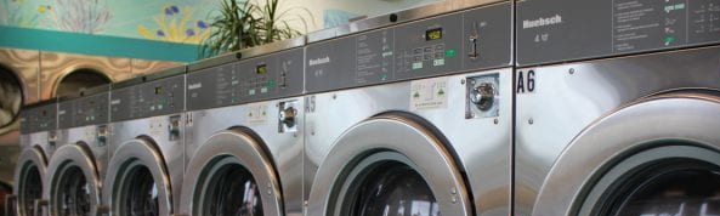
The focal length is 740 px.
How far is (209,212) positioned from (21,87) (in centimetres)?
319

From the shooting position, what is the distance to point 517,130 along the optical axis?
1.44m

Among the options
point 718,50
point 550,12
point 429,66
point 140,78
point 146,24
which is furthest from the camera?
point 146,24

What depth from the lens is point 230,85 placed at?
8.37 ft

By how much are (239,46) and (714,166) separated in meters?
3.48

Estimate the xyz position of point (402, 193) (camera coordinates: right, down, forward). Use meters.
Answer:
(0.11, 0.22, 1.88)

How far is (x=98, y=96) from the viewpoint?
3.61 m

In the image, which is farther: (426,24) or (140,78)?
(140,78)

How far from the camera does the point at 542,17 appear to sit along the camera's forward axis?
1422mm

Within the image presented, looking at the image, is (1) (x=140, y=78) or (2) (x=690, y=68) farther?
(1) (x=140, y=78)

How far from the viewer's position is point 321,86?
2062 millimetres

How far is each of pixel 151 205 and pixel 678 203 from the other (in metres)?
2.50

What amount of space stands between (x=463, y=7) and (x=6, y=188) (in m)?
4.41

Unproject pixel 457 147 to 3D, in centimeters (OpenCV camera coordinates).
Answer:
(21, 8, 158)

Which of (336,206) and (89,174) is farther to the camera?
(89,174)

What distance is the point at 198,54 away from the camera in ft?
20.3

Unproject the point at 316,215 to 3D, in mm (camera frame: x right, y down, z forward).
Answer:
(-117, 288, 1982)

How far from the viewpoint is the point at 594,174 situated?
4.10ft

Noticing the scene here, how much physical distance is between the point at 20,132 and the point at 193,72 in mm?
2750

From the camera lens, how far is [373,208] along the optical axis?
1949 mm

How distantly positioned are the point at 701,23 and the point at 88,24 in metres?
5.42

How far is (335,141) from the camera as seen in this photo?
193 cm

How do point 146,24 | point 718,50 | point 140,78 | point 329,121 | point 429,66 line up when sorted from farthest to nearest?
1. point 146,24
2. point 140,78
3. point 329,121
4. point 429,66
5. point 718,50
